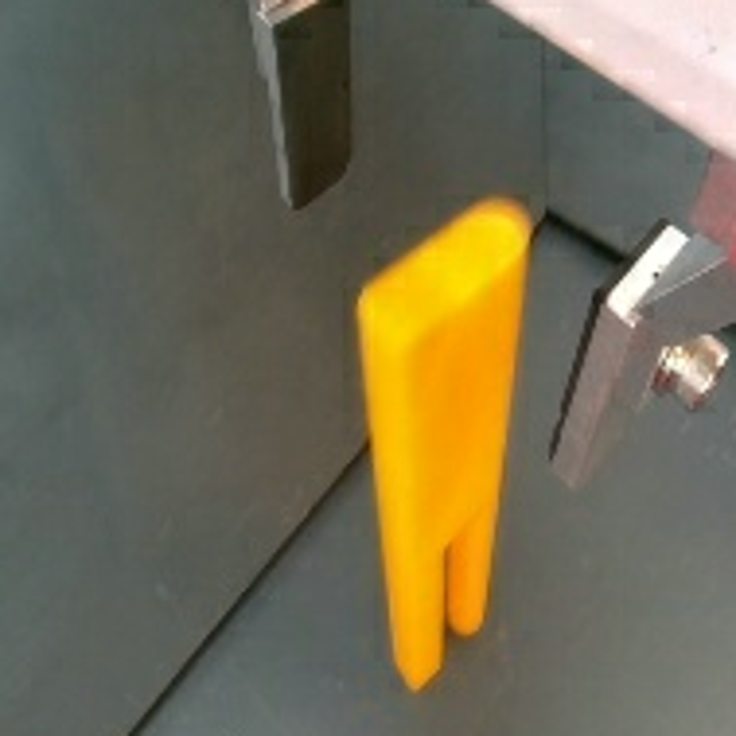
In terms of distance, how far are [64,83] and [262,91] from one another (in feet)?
0.251

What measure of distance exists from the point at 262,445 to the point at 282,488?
1.6 cm

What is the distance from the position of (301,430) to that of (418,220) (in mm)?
100

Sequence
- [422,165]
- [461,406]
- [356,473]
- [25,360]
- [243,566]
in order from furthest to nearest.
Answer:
1. [422,165]
2. [356,473]
3. [243,566]
4. [25,360]
5. [461,406]

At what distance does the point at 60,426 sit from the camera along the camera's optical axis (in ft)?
0.727

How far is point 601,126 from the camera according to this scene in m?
0.339

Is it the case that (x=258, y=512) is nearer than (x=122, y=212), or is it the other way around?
(x=122, y=212)

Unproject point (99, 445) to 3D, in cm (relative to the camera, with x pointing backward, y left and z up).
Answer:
(-22.7, 9.9, -2.2)

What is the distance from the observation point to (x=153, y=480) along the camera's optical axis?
9.31 inches

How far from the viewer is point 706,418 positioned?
0.283 meters

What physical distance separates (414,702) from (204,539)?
96 mm

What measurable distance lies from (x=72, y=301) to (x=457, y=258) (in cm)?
15.9

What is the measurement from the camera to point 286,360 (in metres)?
0.267

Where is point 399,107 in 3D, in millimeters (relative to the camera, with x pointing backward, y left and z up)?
(-304, -15, 95)

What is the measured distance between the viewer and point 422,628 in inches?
7.95

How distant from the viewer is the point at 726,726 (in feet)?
0.704

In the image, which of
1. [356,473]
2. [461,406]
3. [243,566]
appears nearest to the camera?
[461,406]

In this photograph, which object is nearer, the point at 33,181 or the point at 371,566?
the point at 33,181

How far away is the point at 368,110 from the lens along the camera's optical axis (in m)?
0.294

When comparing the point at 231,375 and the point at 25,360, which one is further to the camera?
the point at 231,375

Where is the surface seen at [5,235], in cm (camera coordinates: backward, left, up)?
(-21.7, 12.5, 3.4)

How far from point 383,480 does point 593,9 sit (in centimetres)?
9.9

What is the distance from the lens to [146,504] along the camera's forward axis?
0.234m
